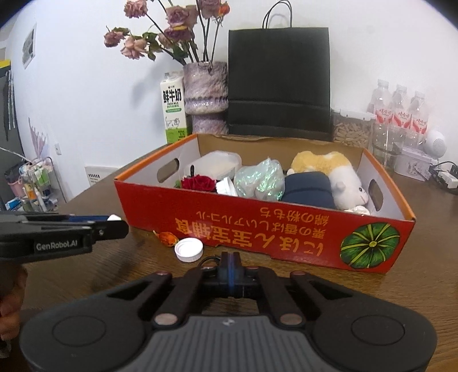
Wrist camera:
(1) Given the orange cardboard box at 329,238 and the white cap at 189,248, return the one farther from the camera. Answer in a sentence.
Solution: Of the two, the orange cardboard box at 329,238 and the white cap at 189,248, the farther is the white cap.
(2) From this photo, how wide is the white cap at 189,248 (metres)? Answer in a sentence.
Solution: For the white cap at 189,248, the width is 0.03 metres.
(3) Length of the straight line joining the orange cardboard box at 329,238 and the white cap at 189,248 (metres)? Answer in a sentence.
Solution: The segment joining the orange cardboard box at 329,238 and the white cap at 189,248 has a length of 0.14 metres.
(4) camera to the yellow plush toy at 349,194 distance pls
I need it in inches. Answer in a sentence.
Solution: From where the picture was taken, the yellow plush toy at 349,194 is about 10 inches away.
